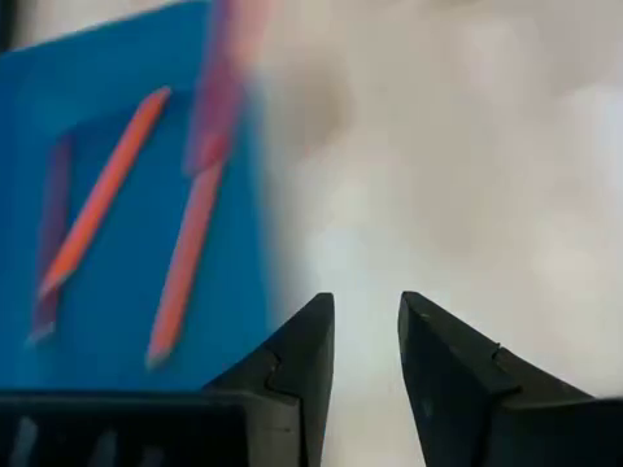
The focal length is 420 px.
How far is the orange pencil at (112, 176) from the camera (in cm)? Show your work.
Real size ≈ 17.2 cm
Endpoints: (49, 292), (160, 90)
Size in the image = √((160 − 49)² + (292 − 90)²) = 230 px
Depth = focal length × real size ÷ size in the image = 420 × 17.2 ÷ 230 = 31.4 cm
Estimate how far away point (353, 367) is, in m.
0.243
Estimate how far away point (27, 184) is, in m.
0.307
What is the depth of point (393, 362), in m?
0.240
